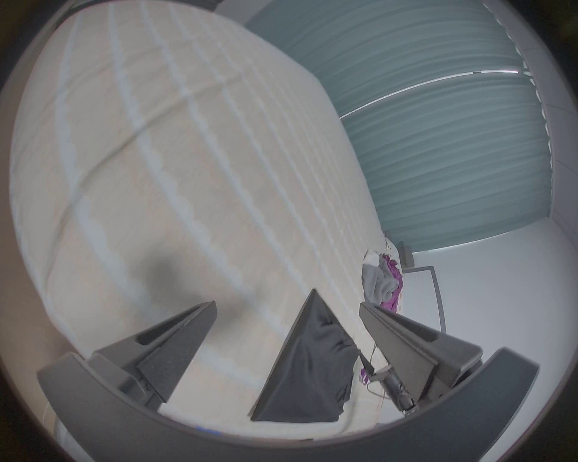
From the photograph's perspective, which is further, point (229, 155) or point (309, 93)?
point (309, 93)

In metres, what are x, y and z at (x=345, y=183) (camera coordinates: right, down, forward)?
(0.223, -0.190, 0.581)

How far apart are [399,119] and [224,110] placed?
1565 millimetres

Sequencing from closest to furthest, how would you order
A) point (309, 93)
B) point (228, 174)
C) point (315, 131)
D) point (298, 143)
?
point (228, 174), point (298, 143), point (315, 131), point (309, 93)

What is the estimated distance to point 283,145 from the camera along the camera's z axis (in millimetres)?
285

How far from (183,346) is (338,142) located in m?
0.852

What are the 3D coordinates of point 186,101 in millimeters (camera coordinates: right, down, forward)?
(-128, -162, 137)

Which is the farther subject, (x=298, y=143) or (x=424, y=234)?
(x=424, y=234)

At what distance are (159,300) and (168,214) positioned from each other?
0.246 feet

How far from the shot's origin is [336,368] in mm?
256

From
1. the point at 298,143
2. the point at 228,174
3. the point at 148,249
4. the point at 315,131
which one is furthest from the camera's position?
the point at 315,131

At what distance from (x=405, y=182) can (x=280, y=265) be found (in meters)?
1.654

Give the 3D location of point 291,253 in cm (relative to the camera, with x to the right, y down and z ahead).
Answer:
(0.5, 3.5, 24.2)

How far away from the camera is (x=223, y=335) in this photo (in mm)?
132

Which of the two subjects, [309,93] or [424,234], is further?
[424,234]

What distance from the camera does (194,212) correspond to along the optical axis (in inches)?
5.47

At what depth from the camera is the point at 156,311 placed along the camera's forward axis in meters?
0.093

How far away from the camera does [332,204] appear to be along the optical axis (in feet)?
1.358

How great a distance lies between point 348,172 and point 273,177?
0.573m

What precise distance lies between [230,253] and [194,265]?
0.137 ft

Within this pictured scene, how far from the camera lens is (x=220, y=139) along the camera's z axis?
0.570ft

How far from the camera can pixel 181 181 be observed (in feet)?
0.433

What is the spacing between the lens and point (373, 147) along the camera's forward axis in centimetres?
125.0
